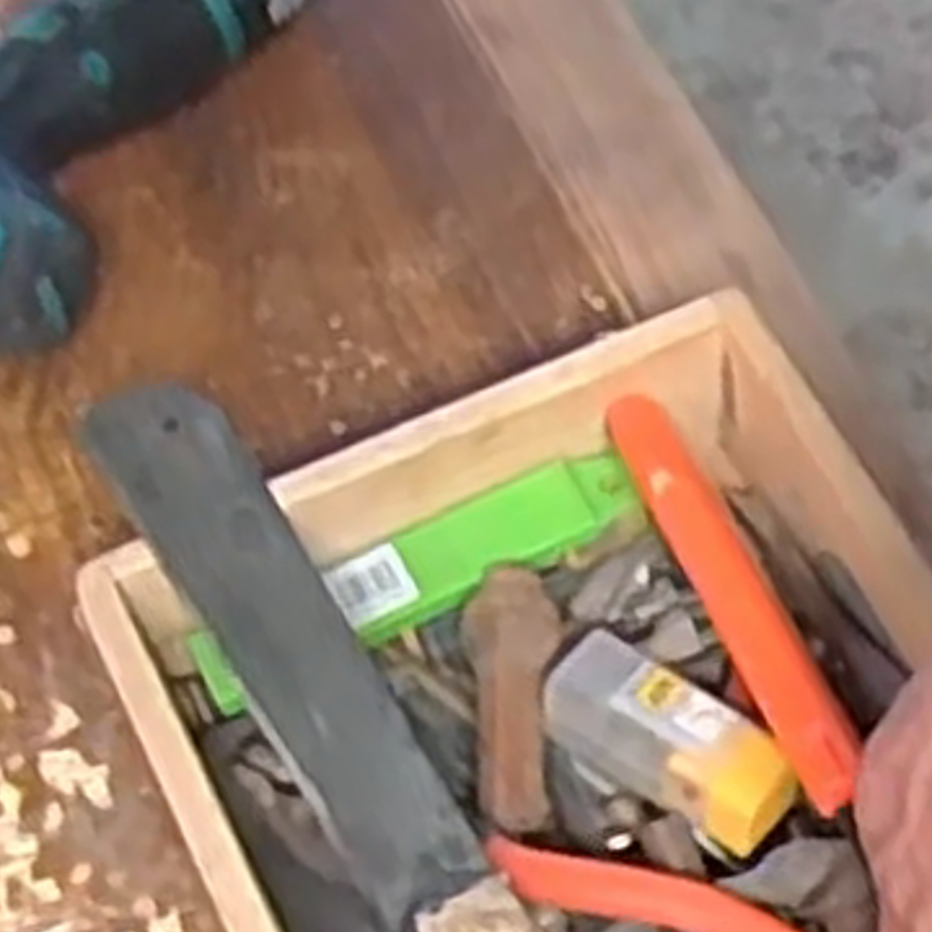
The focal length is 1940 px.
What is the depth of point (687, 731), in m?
0.497
